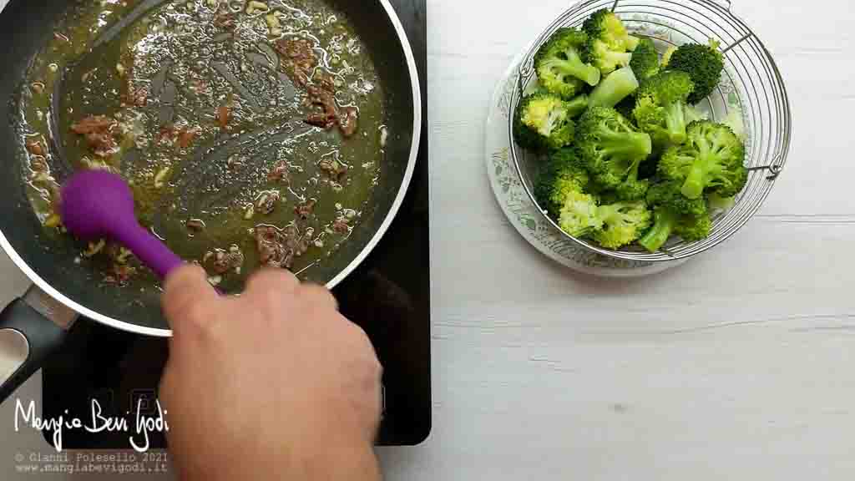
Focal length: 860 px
Seen from the camera, the spoon handle near (148, 248) lies at a depth of 61 centimeters.
The camera sees the purple silicone spoon at a depth of 63 centimeters.
Taking depth into account, the purple silicone spoon near (112, 217) and the green broccoli near (604, 220) are 36 centimeters apart.
